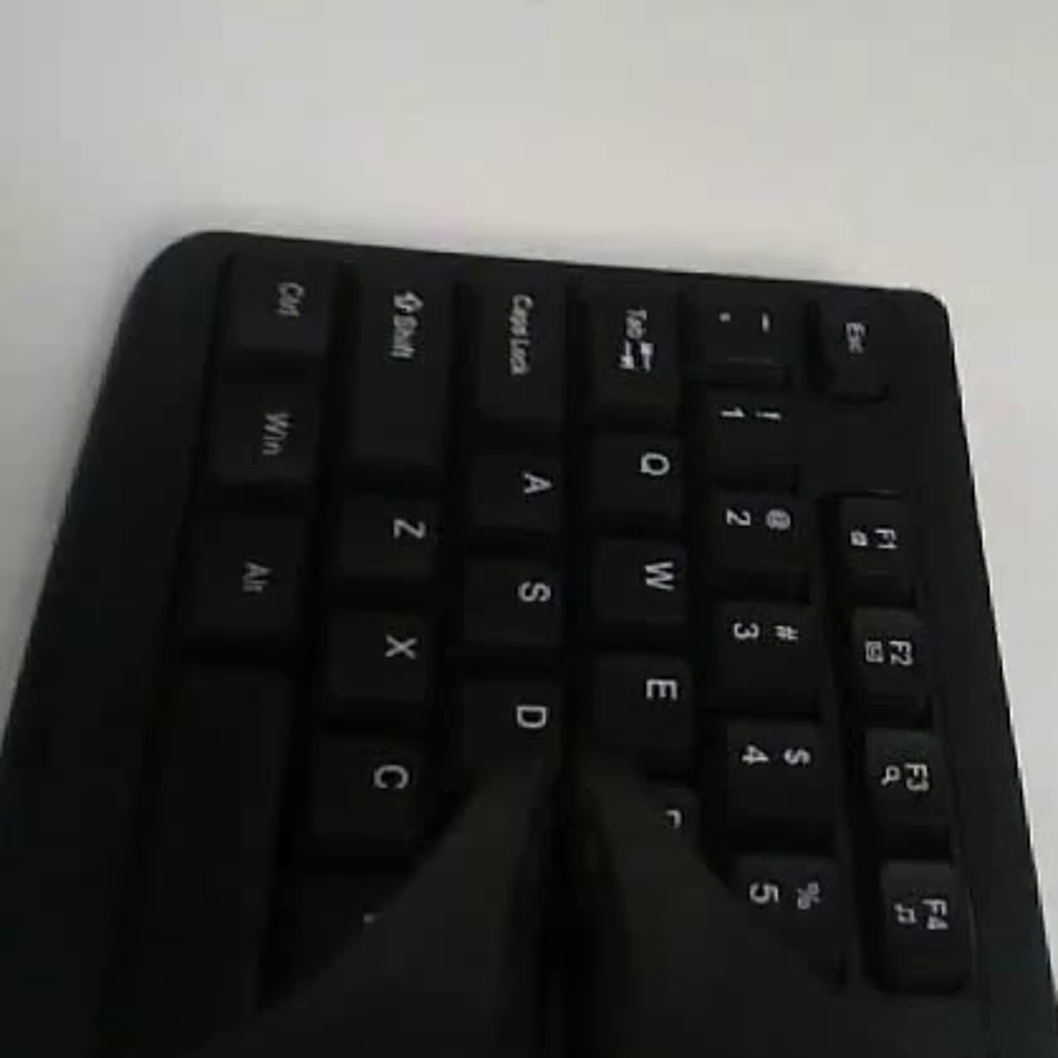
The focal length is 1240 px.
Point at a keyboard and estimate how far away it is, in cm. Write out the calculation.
Position in the image: (420, 518)
Edges: (8, 727), (994, 638)
Apparent size = √((994 - 8)² + (727 - 638)²) = 990 px
Real size ≈ 14.7 cm
Depth = focal length × real size / apparent size = 1240 × 14.7 / 990 = 18.4 cm
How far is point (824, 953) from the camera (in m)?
0.167
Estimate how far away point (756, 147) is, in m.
0.259
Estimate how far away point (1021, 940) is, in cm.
17.4
